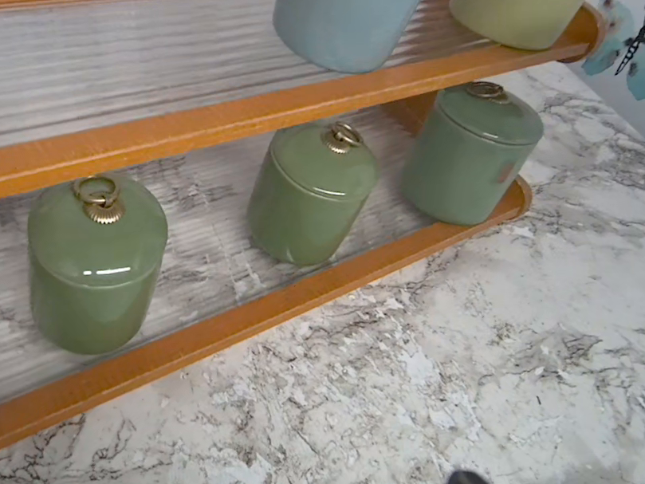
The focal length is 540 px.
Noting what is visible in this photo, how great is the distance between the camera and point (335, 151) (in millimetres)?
364

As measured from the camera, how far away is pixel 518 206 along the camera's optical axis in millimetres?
536

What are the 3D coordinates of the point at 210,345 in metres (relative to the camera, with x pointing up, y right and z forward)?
(-0.060, -0.071, 0.333)

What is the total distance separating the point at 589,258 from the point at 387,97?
0.33m

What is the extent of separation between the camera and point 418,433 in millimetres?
390

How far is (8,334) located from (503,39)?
374 mm

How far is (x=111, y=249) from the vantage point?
0.843 feet

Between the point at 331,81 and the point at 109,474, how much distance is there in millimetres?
239

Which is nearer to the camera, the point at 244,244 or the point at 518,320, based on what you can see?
the point at 244,244

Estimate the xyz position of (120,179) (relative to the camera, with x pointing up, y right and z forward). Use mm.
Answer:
(32, -112, 281)

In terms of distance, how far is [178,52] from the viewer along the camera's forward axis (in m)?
0.28

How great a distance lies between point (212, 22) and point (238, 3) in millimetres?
35

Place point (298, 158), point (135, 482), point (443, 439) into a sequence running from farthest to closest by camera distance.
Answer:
1. point (443, 439)
2. point (298, 158)
3. point (135, 482)

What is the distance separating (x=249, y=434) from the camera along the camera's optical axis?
33.7 cm

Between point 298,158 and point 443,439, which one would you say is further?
point 443,439

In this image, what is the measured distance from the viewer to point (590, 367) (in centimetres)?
49.0

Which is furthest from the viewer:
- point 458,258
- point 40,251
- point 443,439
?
point 458,258

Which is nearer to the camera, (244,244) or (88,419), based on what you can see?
(88,419)

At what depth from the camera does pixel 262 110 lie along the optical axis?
0.27 meters

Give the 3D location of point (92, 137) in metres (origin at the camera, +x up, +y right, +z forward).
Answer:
(0.042, -0.099, 0.214)

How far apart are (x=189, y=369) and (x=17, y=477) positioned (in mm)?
116

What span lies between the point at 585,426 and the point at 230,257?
0.27 m

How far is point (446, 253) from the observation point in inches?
19.94
